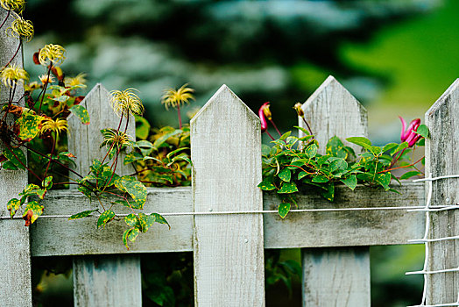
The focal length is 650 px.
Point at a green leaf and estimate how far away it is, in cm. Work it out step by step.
Location: (132, 189)
Edge pixels: (119, 177), (145, 201)
Size in pixels = √((145 - 119)² + (201 - 177)²) = 35 px
Physical size ≈ 4.3 cm
Depth = focal length · physical size / size in pixels = 650 · 4.3 / 35 = 79.9 cm
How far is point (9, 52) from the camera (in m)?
0.82
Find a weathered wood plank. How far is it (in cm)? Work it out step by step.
Location: (272, 227)
Edge pixels: (31, 234), (423, 217)
Size in pixels = √((423 - 31)² + (234 - 217)²) = 392 px
Physical size ≈ 51.4 cm
Depth = focal length · physical size / size in pixels = 650 · 51.4 / 392 = 85.2 cm
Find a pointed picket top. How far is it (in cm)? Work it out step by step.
Location: (335, 114)
Edge pixels: (314, 92), (360, 150)
Size in pixels = √((360 - 314)² + (150 - 92)²) = 74 px
Physical size ≈ 10.0 cm
Depth = focal length · physical size / size in pixels = 650 · 10.0 / 74 = 87.8 cm
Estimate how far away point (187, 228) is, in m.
0.84
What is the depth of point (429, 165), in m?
0.85
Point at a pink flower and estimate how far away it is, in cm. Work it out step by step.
Location: (410, 132)
Edge pixels: (410, 146), (413, 119)
Size in pixels = √((413 - 410)² + (146 - 119)²) = 27 px
Physical size ≈ 3.6 cm
Depth = focal length · physical size / size in pixels = 650 · 3.6 / 27 = 86.7 cm
